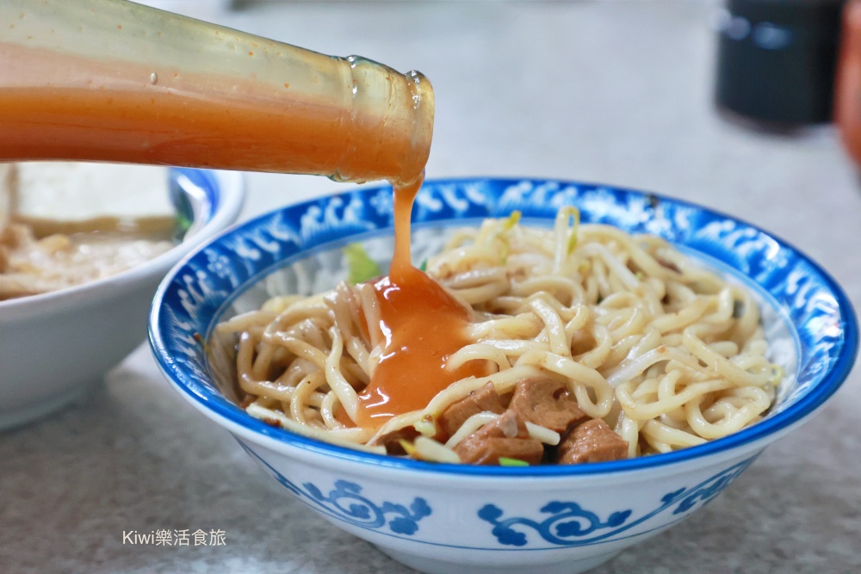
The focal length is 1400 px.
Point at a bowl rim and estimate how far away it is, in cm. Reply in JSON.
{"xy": [572, 471], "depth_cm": 29.3}
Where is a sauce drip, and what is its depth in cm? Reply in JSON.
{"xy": [413, 332], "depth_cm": 35.7}
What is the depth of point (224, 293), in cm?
38.6
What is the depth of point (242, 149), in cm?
32.7
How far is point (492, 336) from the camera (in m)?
0.365
